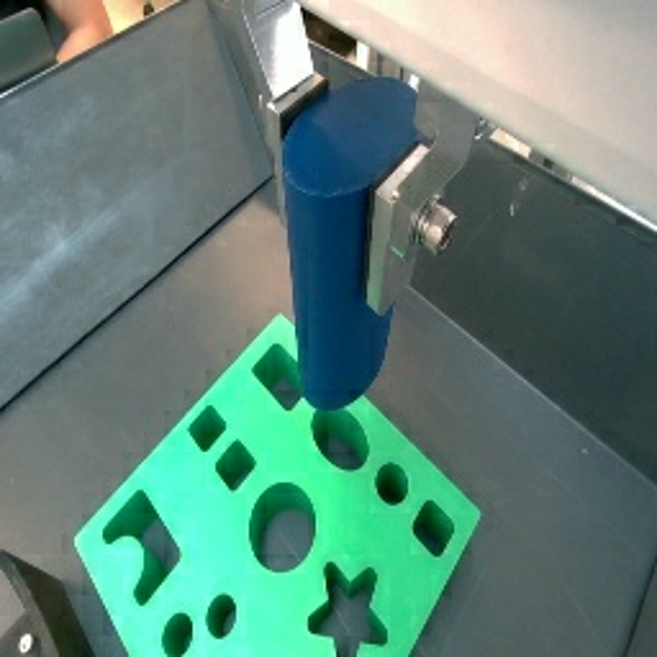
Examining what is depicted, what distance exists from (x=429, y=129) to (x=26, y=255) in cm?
47.4

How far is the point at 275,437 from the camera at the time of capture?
0.35 m

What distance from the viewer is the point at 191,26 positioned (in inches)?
19.80

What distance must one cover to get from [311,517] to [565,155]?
1.036 ft

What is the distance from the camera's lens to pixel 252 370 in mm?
385

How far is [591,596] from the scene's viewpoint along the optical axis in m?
0.33

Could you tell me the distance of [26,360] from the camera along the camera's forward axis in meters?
0.44

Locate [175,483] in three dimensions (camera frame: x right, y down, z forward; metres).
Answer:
(-0.122, 0.098, 0.334)

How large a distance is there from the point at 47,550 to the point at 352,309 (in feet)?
1.23

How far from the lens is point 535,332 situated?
1.309 feet

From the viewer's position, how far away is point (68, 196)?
0.45m

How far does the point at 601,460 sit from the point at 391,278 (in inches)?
14.54

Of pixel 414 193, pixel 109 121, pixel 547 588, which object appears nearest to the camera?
pixel 414 193

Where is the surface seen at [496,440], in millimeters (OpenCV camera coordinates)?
(174, 83, 394)

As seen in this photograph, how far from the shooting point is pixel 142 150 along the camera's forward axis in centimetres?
48.4

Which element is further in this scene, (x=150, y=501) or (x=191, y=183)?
(x=191, y=183)

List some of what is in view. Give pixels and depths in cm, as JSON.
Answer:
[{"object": "peg", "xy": [342, 257], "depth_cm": 12.4}, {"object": "block", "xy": [404, 586], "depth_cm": 29.2}]

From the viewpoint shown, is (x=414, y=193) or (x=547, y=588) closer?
(x=414, y=193)
